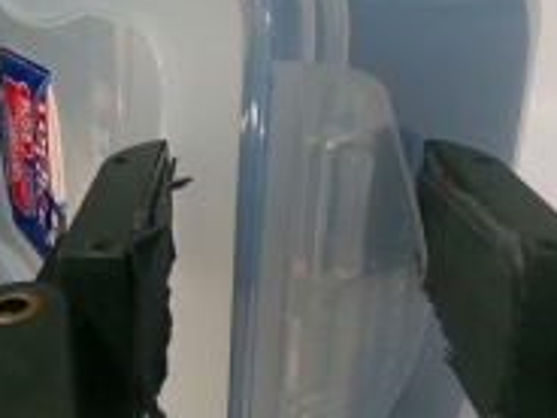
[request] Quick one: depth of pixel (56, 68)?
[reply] Around 7.4 inches.
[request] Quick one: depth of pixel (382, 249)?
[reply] Around 3.9 inches.
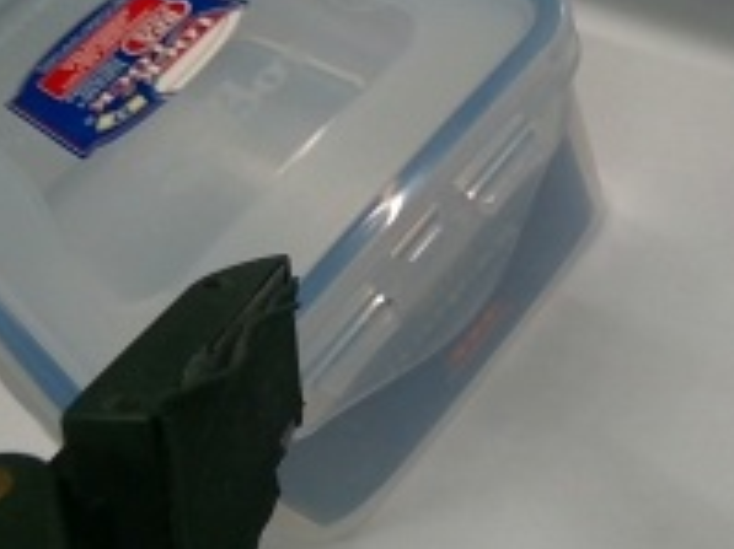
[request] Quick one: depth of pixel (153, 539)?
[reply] Around 2.8 inches.
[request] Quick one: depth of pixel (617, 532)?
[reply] Around 6.4 inches.
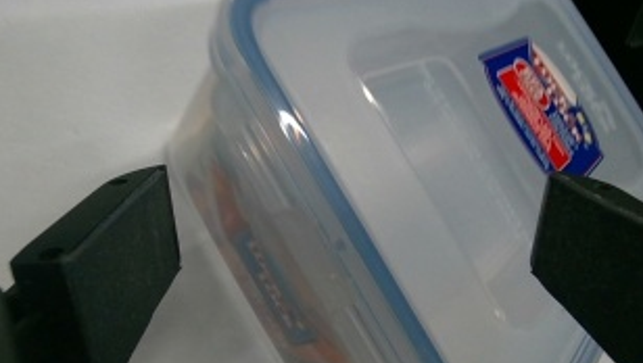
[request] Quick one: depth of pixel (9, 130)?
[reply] Around 5.0 inches.
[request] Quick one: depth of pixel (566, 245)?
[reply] Around 3.5 inches.
